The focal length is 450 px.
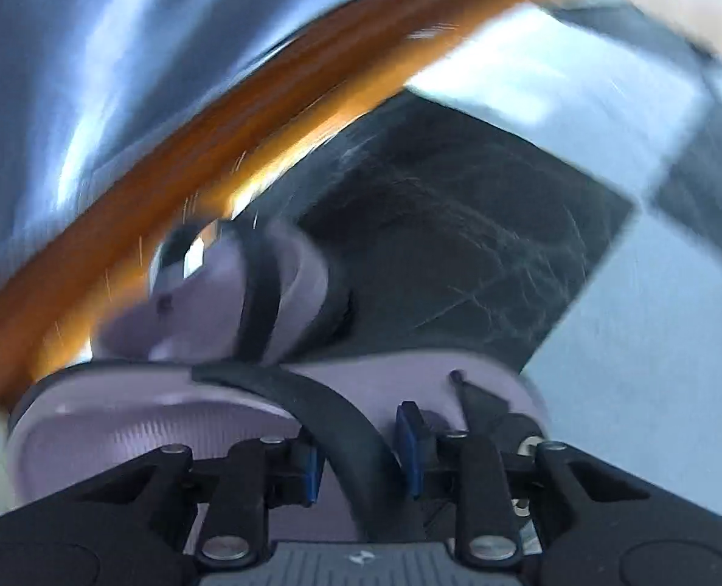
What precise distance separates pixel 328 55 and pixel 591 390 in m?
0.402

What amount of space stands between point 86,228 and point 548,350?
0.372 meters

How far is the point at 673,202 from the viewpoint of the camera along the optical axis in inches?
12.36

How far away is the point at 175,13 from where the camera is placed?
0.789ft

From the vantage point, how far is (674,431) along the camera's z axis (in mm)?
227

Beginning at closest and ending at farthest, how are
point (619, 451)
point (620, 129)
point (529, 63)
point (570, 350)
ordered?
point (619, 451)
point (570, 350)
point (620, 129)
point (529, 63)

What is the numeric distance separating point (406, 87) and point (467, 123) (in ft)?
0.286

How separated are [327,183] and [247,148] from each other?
107 mm

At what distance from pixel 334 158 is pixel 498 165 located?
0.143m

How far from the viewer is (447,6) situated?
0.510m

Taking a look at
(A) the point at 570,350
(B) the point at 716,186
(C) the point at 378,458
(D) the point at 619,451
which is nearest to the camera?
(C) the point at 378,458

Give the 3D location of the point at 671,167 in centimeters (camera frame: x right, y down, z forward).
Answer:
(28.4, -11.7, 33.4)

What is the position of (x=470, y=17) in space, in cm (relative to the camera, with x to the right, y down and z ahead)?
(14.5, -36.8, 51.2)

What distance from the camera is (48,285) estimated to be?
0.328 m

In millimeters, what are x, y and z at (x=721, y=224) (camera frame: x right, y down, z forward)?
(308, -62, 295)

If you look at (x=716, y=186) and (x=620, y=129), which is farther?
(x=620, y=129)

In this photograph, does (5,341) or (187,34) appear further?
(5,341)

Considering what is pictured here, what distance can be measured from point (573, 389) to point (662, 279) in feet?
0.383

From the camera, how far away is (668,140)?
0.351 metres

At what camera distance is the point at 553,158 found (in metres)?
0.356

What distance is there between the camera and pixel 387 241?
336mm

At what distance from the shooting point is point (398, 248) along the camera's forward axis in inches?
13.05

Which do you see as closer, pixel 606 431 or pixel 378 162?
pixel 606 431
